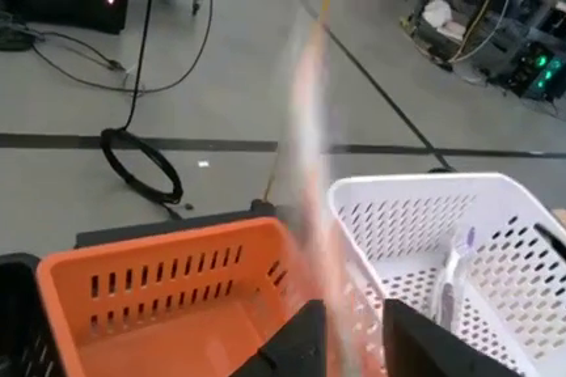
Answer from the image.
Give the along-axis distance from the fingertip plane to the orange bin seen at (168, 305).
[A] 0.095 m
[B] 0.148 m
A
Left/right offset of the orange bin seen at (168, 305) with respect to the end effector?
[A] 0.084 m to the right
[B] 0.084 m to the left
B
